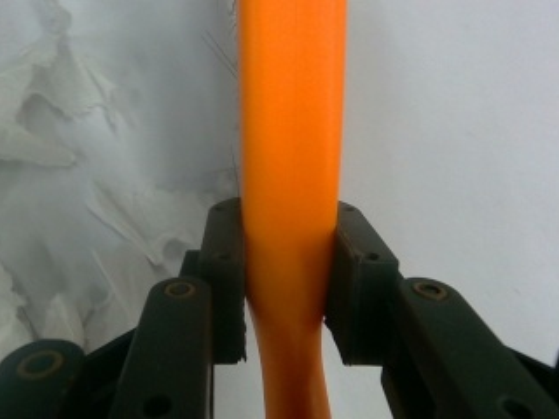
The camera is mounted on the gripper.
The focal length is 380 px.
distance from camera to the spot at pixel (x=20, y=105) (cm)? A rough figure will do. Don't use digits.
thirteen centimetres
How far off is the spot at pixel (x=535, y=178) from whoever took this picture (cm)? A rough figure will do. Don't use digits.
twenty centimetres
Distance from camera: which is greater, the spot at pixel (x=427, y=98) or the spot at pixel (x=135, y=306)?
the spot at pixel (x=427, y=98)
